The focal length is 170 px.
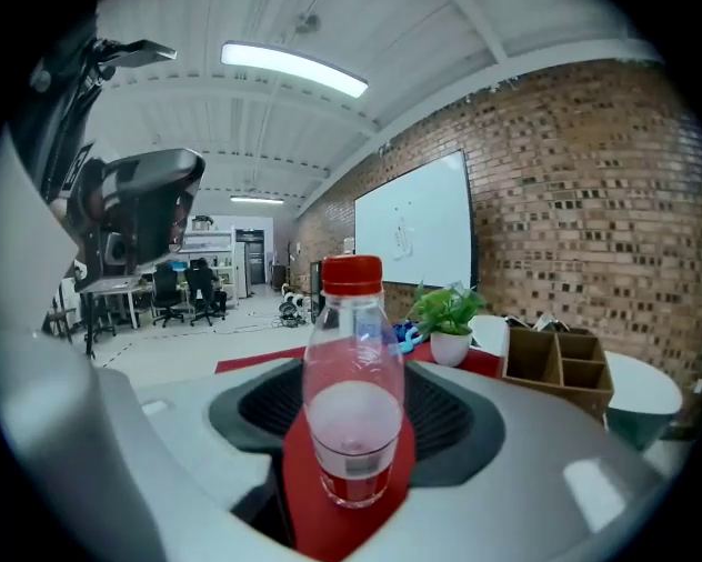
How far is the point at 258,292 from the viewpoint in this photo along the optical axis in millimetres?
5227

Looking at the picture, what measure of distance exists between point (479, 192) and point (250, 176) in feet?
13.10

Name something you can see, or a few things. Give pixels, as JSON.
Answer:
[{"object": "red-capped bottle", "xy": [353, 384]}]

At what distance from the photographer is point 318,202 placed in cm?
345.4

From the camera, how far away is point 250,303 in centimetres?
387.4

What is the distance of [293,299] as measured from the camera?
3.31 m

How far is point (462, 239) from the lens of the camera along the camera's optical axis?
88.7 centimetres

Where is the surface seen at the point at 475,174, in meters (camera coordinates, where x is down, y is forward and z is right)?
(-0.811, 0.968, 0.955)

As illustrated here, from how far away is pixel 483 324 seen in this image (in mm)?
803

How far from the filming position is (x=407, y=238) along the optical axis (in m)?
1.24

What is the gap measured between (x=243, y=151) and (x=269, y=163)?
1.660 ft

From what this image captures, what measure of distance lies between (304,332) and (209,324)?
5.430 feet

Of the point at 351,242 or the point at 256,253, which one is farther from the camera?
the point at 256,253

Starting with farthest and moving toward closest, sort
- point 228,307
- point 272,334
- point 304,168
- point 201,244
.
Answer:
point 201,244
point 228,307
point 304,168
point 272,334

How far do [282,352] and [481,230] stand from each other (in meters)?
1.40

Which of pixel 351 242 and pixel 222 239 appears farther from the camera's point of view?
pixel 222 239

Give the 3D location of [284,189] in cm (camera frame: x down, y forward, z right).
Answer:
(-232.2, 377.8, -168.5)

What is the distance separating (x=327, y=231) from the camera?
315.9cm
